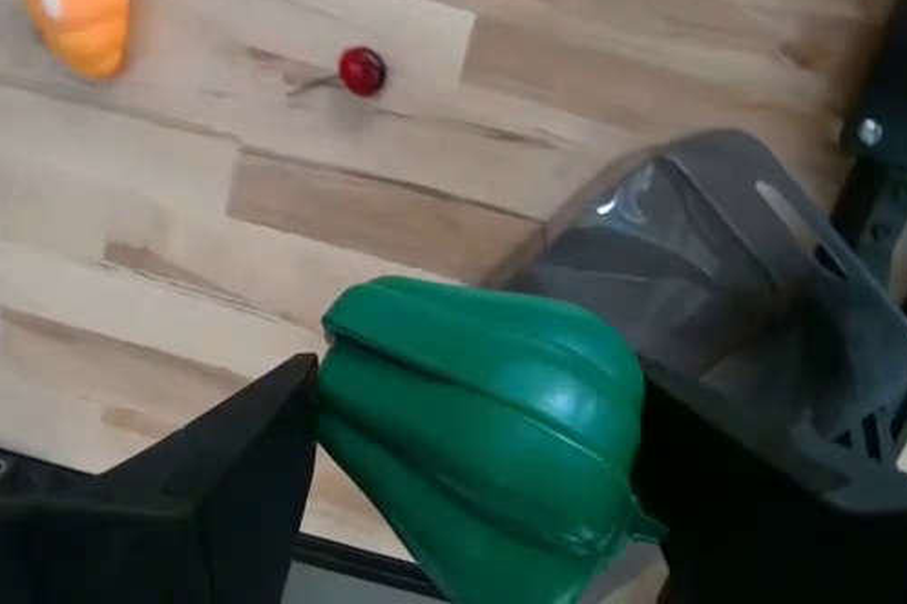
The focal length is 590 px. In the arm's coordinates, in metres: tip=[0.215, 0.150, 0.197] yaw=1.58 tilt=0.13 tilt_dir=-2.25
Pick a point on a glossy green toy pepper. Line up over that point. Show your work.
Glossy green toy pepper: pixel (482, 382)
Where the gripper would land: (475, 377)
Error right in the image ≈ 0.001 m
Error up in the image ≈ 0.011 m
Image right, in the arm's axes = (cos(yaw), sin(yaw)) = (cos(1.58), sin(1.58)) = (-0.009, 1.000)
Image up, in the arm's axes = (-sin(yaw), cos(yaw)) = (-1.000, -0.009)
Move = error right × image right + error up × image up = 0.001 × (-0.009, 1.000) + 0.011 × (-1.000, -0.009) = (-0.011, 0.001) m
Target = tip + move = (0.215, 0.150) + (-0.011, 0.001) = (0.204, 0.151) m
Length of the move = √((-0.011)² + 0.001²) = 0.011 m
Lined up before moving (within 0.02 m)? 0.011 < 0.02, so yes
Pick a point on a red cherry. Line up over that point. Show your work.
Red cherry: pixel (360, 62)
Where the gripper would land: (475, 377)
Error right in the image ≈ -0.058 m
Error up in the image ≈ 0.069 m
Image right, in the arm's axes = (cos(yaw), sin(yaw)) = (cos(1.58), sin(1.58)) = (-0.009, 1.000)
Image up, in the arm's axes = (-sin(yaw), cos(yaw)) = (-1.000, -0.009)
Move = error right × image right + error up × image up = -0.058 × (-0.009, 1.000) + 0.069 × (-1.000, -0.009) = (-0.068, -0.059) m
Target = tip + move = (0.215, 0.150) + (-0.068, -0.059) = (0.147, 0.091) m
Length of the move = √((-0.068)² + (-0.059)²) = 0.090 m
Lined up before moving (within 0.02 m)? 0.090 ≥ 0.02, so no
